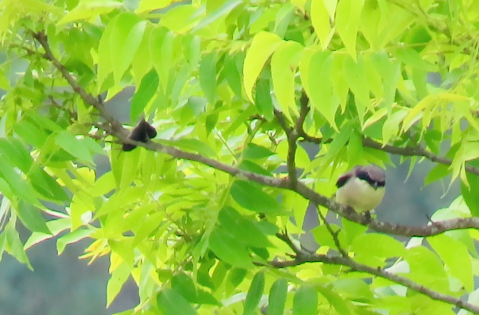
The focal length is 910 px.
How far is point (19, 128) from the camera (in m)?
1.16
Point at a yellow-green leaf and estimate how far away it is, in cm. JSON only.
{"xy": [285, 75], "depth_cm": 101.9}
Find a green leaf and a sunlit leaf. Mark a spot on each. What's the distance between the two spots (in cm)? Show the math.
Green leaf: at (325, 83), depth ≈ 101.5 cm
Sunlit leaf: at (258, 58), depth ≈ 99.3 cm
Gap across the image ≈ 7.9 cm
Depth gap = 101.5 − 99.3 = 2.2 cm
Straight-line distance = √(gap across the image² + depth gap²) = √(7.9² + 2.2²) = 8.2 cm
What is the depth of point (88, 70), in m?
1.27
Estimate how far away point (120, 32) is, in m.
1.06
